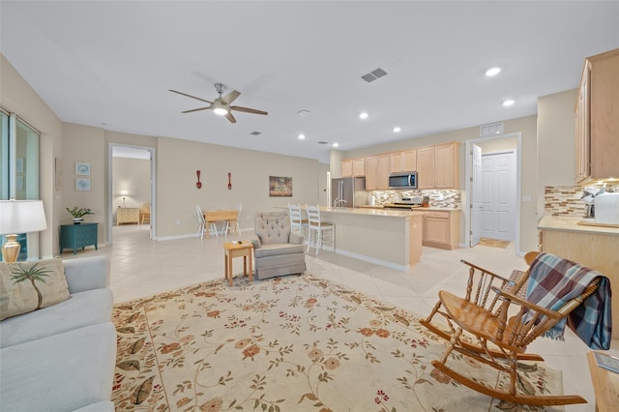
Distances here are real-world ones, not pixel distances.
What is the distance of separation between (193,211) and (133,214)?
15.4 ft

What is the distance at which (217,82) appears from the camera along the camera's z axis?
317 centimetres

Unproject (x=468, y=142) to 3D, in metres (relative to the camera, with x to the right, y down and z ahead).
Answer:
(3.56, -1.42, 5.12)

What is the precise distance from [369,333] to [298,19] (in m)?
2.86

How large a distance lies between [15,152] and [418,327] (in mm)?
5644

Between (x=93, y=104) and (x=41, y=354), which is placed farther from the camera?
(x=93, y=104)

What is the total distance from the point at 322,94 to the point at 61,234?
579 centimetres

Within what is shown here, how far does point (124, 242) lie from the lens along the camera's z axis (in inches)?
232

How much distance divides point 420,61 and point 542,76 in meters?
1.79

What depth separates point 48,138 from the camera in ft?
13.5

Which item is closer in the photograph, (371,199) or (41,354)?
(41,354)

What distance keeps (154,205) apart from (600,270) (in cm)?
782

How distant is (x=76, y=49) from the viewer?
2.48 m

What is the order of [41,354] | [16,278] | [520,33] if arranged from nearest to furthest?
1. [41,354]
2. [16,278]
3. [520,33]

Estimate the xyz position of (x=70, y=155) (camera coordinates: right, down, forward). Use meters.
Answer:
(-5.22, -1.11, 4.98)

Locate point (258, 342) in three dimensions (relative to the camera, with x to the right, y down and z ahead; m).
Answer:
(-0.42, 1.13, 1.89)

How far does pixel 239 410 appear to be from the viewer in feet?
4.25

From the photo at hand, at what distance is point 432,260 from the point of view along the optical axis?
418 centimetres

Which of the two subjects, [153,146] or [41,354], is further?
[153,146]

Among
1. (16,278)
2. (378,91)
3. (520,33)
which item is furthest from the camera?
(378,91)

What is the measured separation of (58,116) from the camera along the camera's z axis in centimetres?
457

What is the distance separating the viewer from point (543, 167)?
3576 millimetres

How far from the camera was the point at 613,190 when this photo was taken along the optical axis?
262 centimetres
